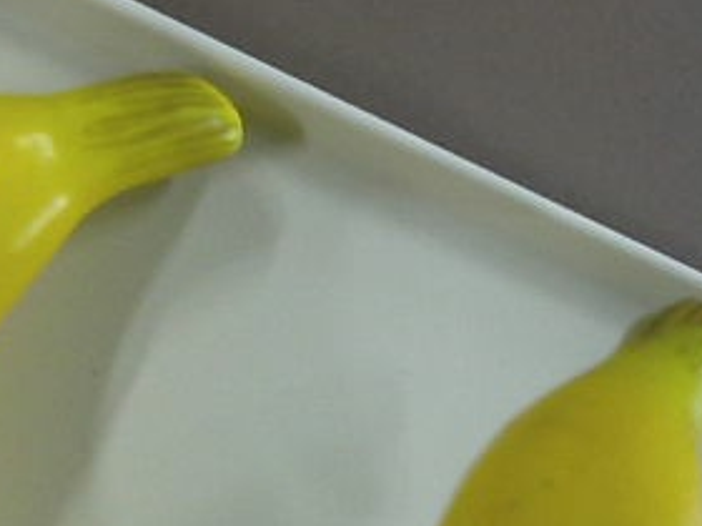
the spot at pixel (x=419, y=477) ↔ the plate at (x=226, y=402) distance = 0.036 meters
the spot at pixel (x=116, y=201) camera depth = 0.201 meters
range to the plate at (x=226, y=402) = 0.202 meters
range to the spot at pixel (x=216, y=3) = 0.207 meters
